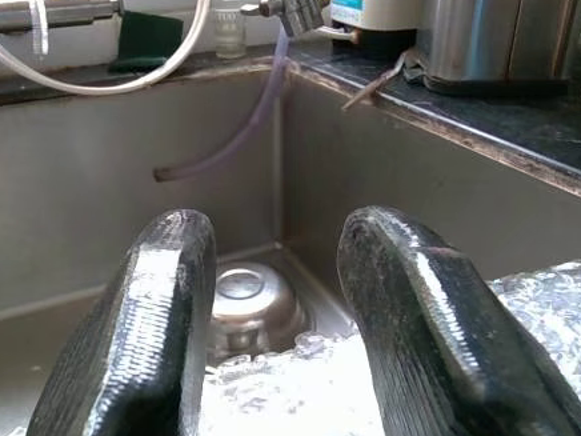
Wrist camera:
- Depth reading at the surface at (549,47)?
- 407 mm
- What is the depth value of the surface at (444,78)?
- 419 mm
- Check if the surface at (267,82) is closer to camera than the surface at (360,171).
- no
- Is the camera closer to the surface at (363,59) than to the surface at (576,196)?
- no
- Checking: how far is the surface at (95,323) from my camera right now?
- 65 mm
- Tell me how far it is between the surface at (576,196) and the surface at (363,59).
- 295 mm
